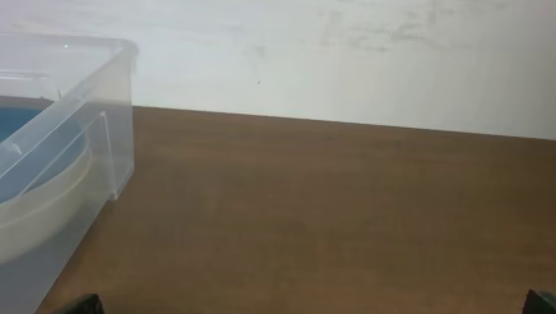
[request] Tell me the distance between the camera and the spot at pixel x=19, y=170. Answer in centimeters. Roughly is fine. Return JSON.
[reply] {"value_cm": 26}
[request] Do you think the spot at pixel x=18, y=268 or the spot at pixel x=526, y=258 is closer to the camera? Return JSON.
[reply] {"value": "spot at pixel x=18, y=268"}
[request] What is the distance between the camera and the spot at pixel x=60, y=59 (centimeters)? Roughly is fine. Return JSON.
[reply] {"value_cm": 43}
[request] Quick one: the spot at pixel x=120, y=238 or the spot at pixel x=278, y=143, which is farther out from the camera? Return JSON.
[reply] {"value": "spot at pixel x=278, y=143"}
